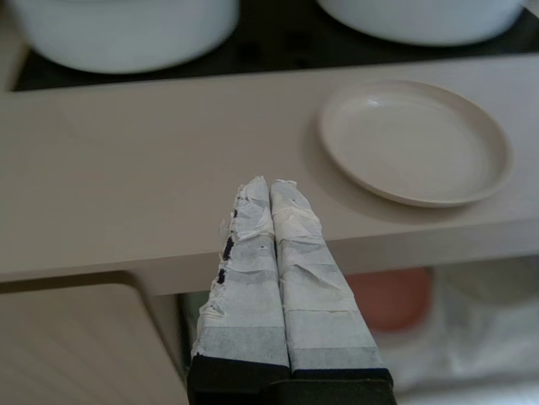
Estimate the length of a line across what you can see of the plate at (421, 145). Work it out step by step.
Actual span ≈ 20.1 cm
Edges: (318, 120), (510, 168)
Span in the image = √((510 − 318)² + (168 − 120)²) = 198 px
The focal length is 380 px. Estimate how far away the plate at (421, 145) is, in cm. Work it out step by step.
Distance from the camera = focal length × actual span ÷ span in the image = 380 × 20.1 ÷ 198 = 38.6 cm
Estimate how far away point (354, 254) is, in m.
0.366
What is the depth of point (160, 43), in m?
0.464
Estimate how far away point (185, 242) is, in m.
0.347
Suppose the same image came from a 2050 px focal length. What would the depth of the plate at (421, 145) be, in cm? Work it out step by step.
Distance from the camera = focal length × actual span ÷ span in the image = 2050 × 20.1 ÷ 198 = 208.1 cm
